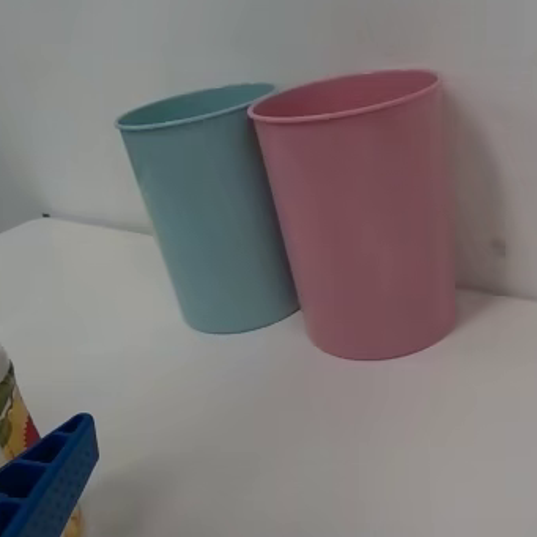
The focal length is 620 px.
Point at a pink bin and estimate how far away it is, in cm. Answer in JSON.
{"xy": [361, 199], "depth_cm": 48.9}
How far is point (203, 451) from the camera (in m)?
0.477
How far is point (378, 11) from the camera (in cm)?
56.0
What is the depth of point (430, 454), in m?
0.432
